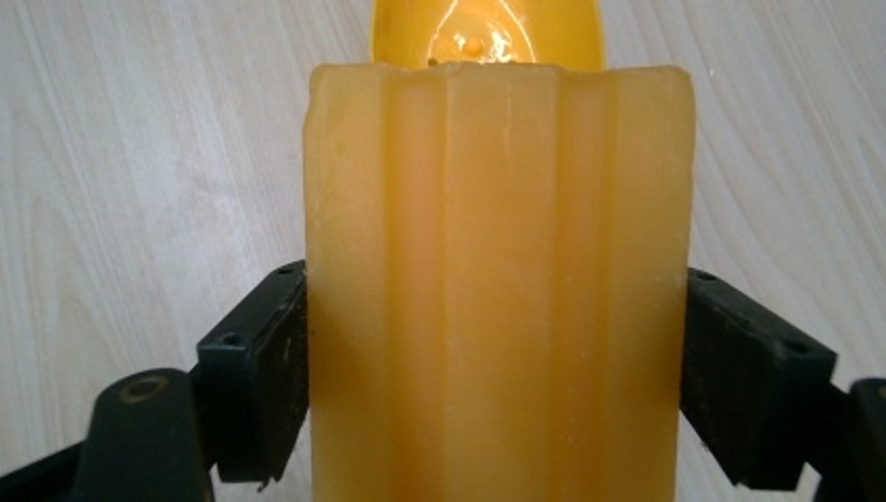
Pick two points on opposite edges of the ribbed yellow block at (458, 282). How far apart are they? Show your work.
Physical size ≈ 6.6 cm
Endpoints: (308, 282), (684, 282)
Apparent size = 684 - 308 = 376 px
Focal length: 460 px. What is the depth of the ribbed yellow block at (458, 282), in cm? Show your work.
Distance = focal length × physical size / apparent size = 460 × 6.6 / 376 = 8.1 cm
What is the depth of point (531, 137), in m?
0.073
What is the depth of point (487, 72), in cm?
7.1
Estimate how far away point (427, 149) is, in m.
0.074
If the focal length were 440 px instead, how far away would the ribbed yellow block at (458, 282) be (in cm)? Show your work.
Distance = focal length × physical size / apparent size = 440 × 6.6 / 376 = 7.7 cm
